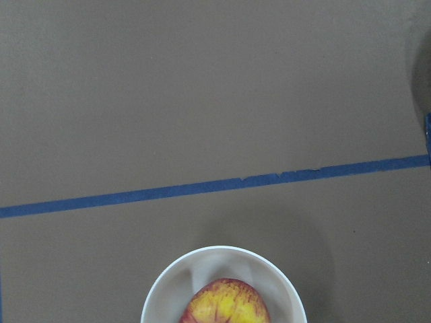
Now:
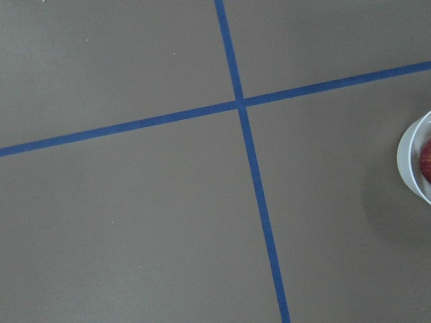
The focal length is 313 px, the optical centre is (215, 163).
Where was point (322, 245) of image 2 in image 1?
out of view
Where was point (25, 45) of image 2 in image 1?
out of view
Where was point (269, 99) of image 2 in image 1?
[27, 216]
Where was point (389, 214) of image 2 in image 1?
out of view
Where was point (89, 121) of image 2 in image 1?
out of view
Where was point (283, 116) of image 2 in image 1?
[42, 238]
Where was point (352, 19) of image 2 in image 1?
[132, 127]
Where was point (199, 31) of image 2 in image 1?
out of view
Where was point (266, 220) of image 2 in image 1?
out of view
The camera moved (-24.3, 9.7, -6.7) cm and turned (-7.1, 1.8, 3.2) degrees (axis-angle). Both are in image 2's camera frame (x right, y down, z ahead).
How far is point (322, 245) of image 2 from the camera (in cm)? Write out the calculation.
Match in image 1: out of view, so can't triangulate
Depth by eye ~ 35.8 cm
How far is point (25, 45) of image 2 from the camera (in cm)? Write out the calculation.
Match in image 1: out of view, so can't triangulate
Depth by eye ~ 36.9 cm
